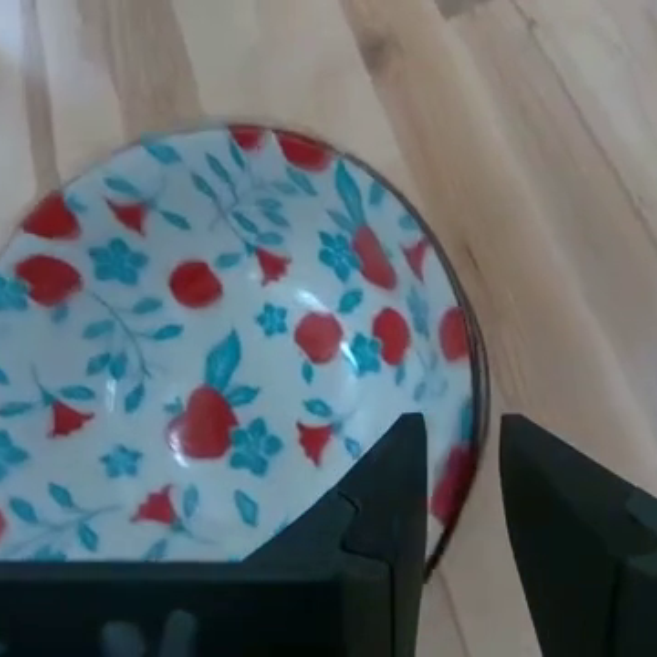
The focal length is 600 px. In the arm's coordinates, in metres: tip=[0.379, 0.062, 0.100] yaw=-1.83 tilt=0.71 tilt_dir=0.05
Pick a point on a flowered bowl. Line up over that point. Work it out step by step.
Flowered bowl: at (218, 320)
Spot straight below the gripper: (465, 435)
Gap right in the image ~ -0.073 m
Gap up in the image ~ 0.038 m
Image right, in the arm's axes = (cos(yaw), sin(yaw)) = (cos(-1.83), sin(-1.83)) = (-0.256, -0.967)
Image up, in the arm's axes = (-sin(yaw), cos(yaw)) = (0.967, -0.256)
Move = gap right * image right + gap up * image up = -0.073 * (-0.256, -0.967) + 0.038 * (0.967, -0.256) = (0.055, 0.061) m
New position = tip + move = (0.379, 0.062) + (0.055, 0.061) = (0.434, 0.123) m
Distance to move = sqrt(0.055**2 + 0.061**2) = 0.082 m
Lined up before the move (within 0.02 m)? 0.082 >= 0.02, so no
